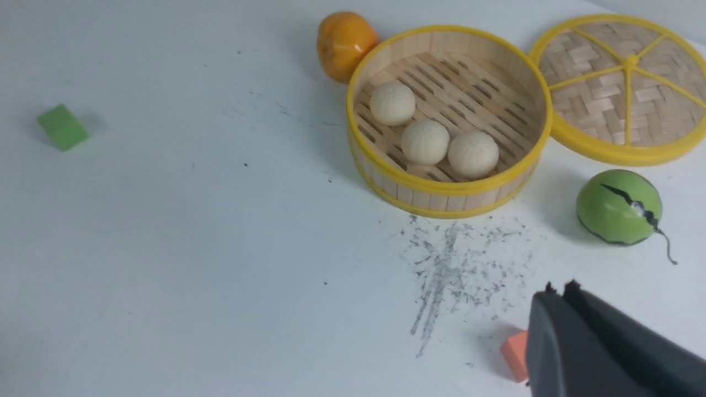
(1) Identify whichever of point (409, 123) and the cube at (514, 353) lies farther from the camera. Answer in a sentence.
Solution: Point (409, 123) is further.
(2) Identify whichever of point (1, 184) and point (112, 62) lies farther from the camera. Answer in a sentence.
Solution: Point (112, 62) is further.
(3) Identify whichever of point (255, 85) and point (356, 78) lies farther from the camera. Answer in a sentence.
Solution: Point (255, 85) is further.
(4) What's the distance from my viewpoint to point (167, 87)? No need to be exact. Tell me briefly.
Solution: Close to 69 centimeters.
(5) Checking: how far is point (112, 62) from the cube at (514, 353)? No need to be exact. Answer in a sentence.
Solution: It's about 66 centimeters.
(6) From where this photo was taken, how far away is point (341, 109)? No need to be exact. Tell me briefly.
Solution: Around 64 centimeters.
